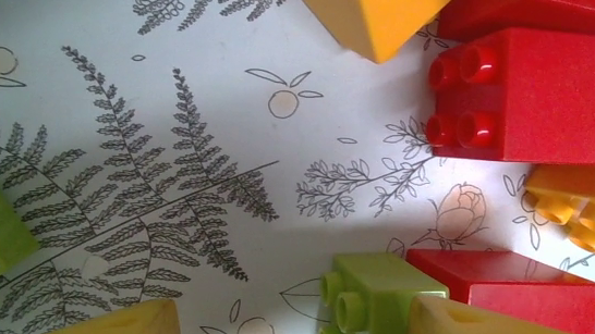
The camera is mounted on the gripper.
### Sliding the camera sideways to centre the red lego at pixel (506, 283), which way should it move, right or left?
Right.

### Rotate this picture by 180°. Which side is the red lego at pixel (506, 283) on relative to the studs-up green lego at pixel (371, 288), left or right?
Left.

